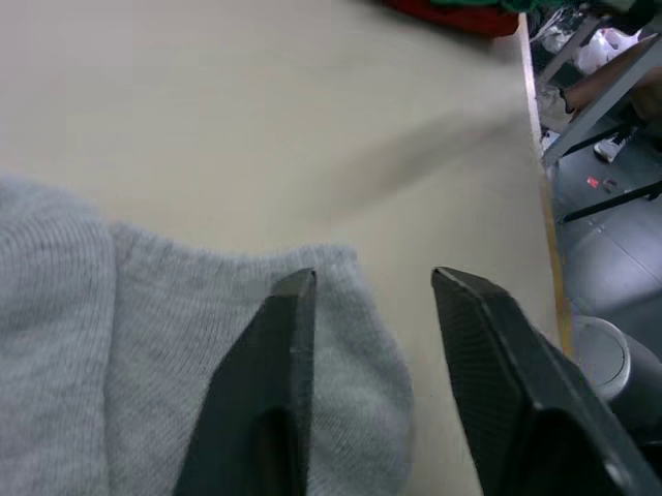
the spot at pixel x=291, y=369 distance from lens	62 mm.
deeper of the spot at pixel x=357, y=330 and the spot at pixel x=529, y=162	The spot at pixel x=529, y=162.
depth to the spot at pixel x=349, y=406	89 mm.
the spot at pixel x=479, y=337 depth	71 mm.
